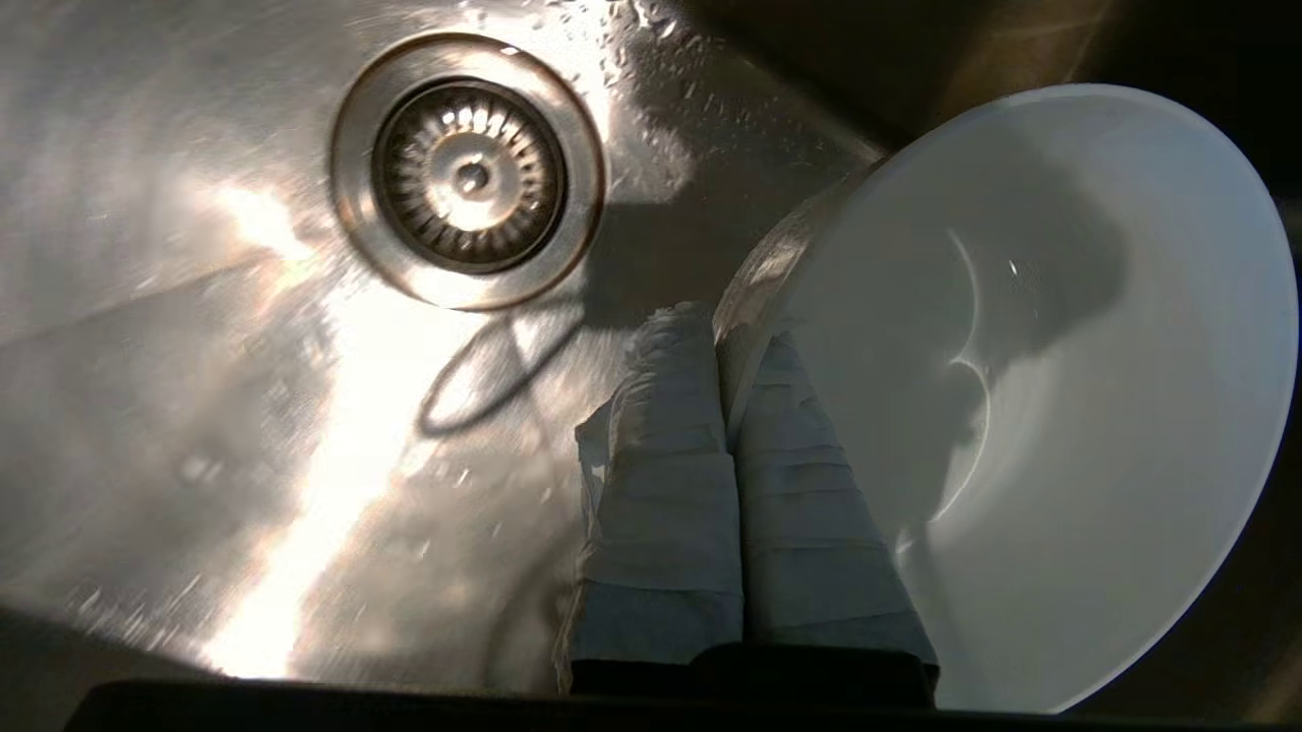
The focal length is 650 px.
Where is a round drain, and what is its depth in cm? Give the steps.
Location: (445, 242)
Endpoints: (332, 172), (600, 172)
Span in the image = 600 - 332 = 268 px
Real span ≈ 11.2 cm
Distance = focal length * real span / span in the image = 650 * 11.2 / 268 = 27.2 cm
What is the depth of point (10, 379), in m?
0.26
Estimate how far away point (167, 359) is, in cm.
27.0
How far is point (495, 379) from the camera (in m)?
0.30
